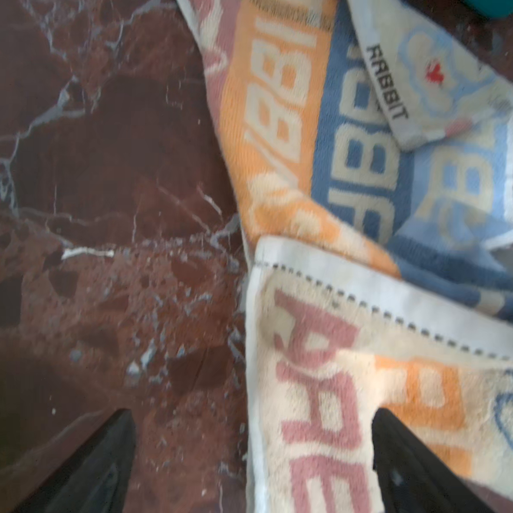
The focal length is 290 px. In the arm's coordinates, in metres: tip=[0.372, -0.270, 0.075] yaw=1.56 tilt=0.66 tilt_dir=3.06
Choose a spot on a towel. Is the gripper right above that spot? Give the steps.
Towel: at (405, 315)
Where the gripper would land: (245, 389)
Gap right in the picture: about 0.061 m
Gap up in the picture: about 0.034 m
Picture right, in the arm's axes = (cos(yaw), sin(yaw)) = (cos(1.56), sin(1.56)) = (0.011, 1.000)
Picture up, in the arm's axes = (-sin(yaw), cos(yaw)) = (-1.000, 0.011)
Move = gap right * picture right + gap up * picture up = 0.061 * (0.011, 1.000) + 0.034 * (-1.000, 0.011) = (-0.033, 0.061) m
Target = tip + move = (0.372, -0.270) + (-0.033, 0.061) = (0.339, -0.209) m
Length of the move = sqrt((-0.033)^2 + 0.061^2) = 0.069 m
Lined up (within 0.02 m)? 0.069 >= 0.02, so no
